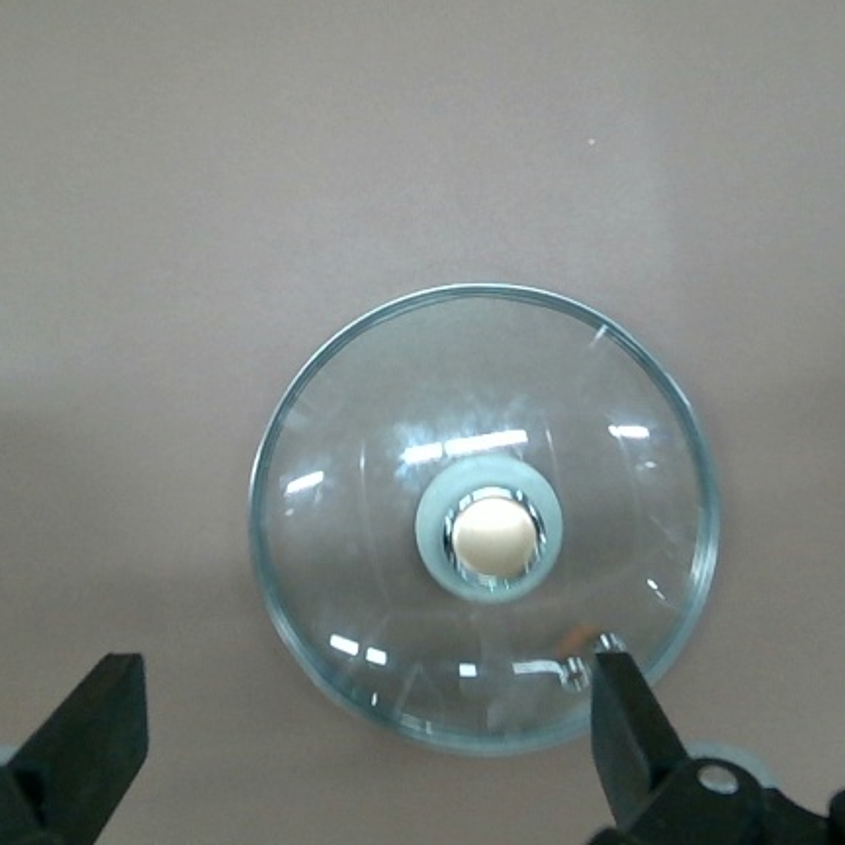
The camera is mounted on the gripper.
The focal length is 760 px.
Question: Would you advise leaving a smaller empty area for the lid than for the tan knob on a desk?
Answer: no

Question: To describe the tan knob compared to the lid in real life, which word is inaccurate, smaller or bigger?
Answer: bigger

